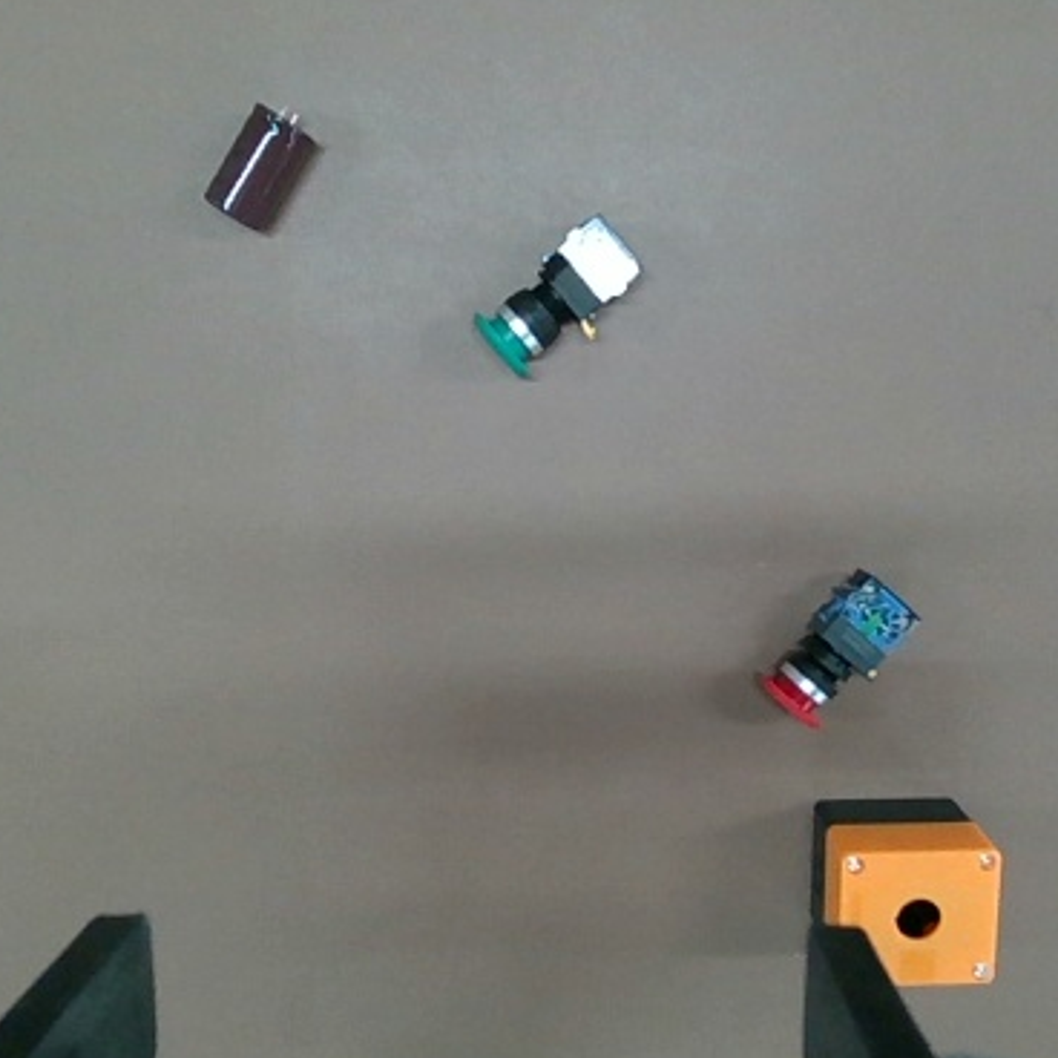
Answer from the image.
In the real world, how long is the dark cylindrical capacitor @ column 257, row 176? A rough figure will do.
2 in
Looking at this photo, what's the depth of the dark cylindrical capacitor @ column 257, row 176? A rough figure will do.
20 in
